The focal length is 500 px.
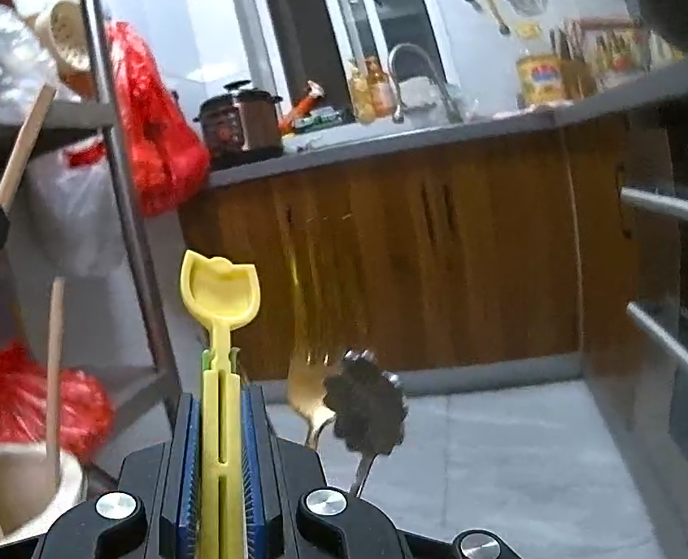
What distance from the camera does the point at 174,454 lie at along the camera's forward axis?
91 millimetres

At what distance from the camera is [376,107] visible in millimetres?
1911

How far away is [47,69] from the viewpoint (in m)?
0.488

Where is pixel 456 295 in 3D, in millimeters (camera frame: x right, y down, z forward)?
(333, 46, 1446)

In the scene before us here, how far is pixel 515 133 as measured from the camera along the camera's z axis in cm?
131.0

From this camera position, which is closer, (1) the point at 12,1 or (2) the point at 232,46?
(1) the point at 12,1

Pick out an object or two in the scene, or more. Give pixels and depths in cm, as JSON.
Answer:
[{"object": "fork", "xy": [307, 390], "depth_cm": 14.3}, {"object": "yellow plastic spoon", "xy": [220, 399], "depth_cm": 11.7}, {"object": "scalloped metal spoon", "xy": [361, 403], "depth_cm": 13.0}]

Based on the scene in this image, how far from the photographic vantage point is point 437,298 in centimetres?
145.8

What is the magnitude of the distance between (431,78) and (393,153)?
644mm

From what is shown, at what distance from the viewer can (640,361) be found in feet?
2.954

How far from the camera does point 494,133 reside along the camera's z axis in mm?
1317

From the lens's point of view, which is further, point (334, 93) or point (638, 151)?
point (334, 93)

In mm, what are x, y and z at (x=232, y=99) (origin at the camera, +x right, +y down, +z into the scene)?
(-349, -597, 1553)

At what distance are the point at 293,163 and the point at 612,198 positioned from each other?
0.889 metres

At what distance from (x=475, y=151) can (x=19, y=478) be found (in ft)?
4.496

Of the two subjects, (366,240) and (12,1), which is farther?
(366,240)

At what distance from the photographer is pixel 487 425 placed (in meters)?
1.310

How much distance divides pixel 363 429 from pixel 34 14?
4.297 feet
